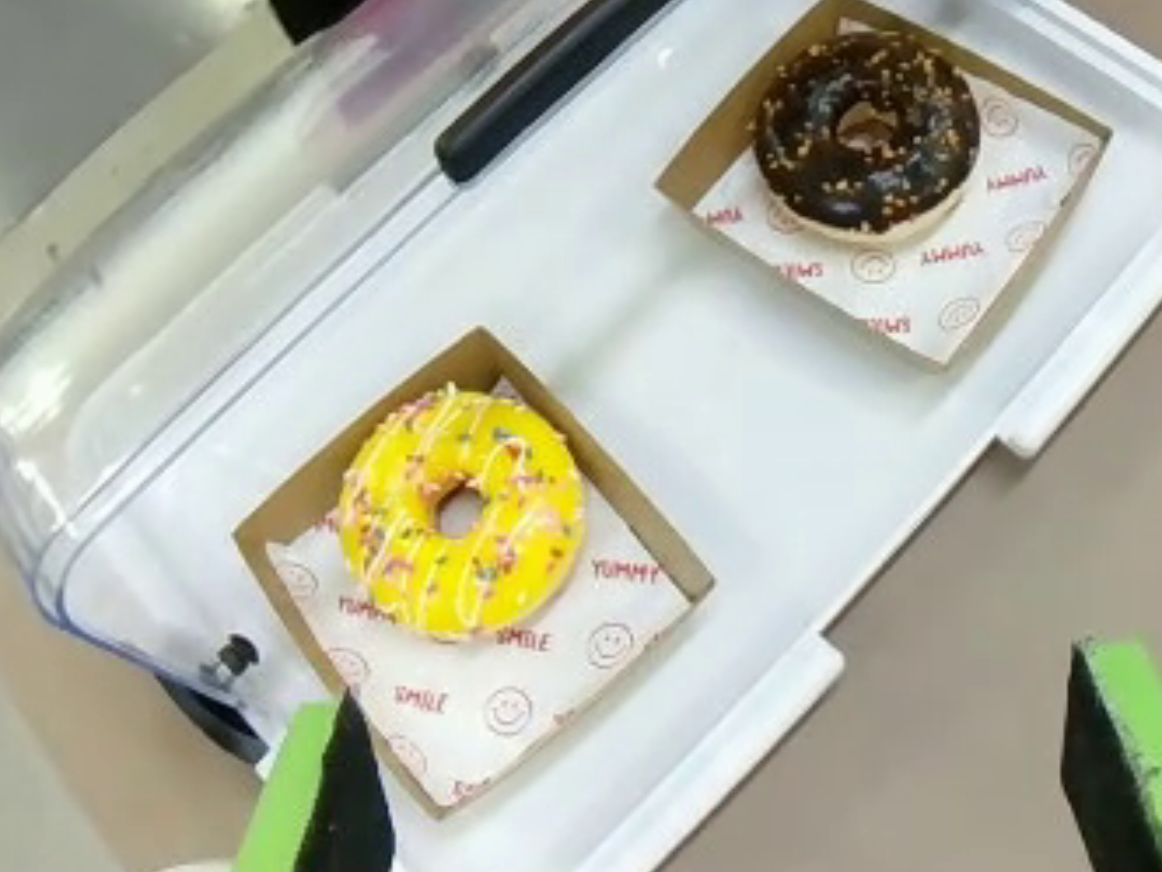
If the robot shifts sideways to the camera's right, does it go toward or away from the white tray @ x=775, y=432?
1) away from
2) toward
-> 2)
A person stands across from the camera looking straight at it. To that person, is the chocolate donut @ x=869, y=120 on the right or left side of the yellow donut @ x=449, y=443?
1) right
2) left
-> 2)
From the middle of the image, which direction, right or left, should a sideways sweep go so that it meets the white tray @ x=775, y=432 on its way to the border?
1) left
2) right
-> 2)
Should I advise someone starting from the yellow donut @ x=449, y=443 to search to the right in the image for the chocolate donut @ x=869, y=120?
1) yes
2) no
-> 1)
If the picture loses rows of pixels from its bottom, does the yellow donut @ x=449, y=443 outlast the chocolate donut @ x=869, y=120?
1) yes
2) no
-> 2)
